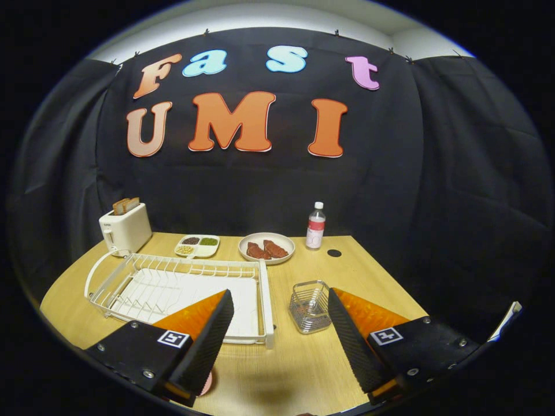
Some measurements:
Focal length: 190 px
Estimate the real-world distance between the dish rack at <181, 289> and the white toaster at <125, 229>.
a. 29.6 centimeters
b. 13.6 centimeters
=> a
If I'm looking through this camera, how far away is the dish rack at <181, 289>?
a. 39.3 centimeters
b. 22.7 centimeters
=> a
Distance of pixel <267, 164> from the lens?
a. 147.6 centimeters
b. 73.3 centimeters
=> b
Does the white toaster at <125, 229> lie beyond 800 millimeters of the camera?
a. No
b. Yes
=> a
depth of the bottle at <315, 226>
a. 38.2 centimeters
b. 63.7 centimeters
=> b
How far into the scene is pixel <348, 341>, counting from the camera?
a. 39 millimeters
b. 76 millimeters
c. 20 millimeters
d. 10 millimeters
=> b
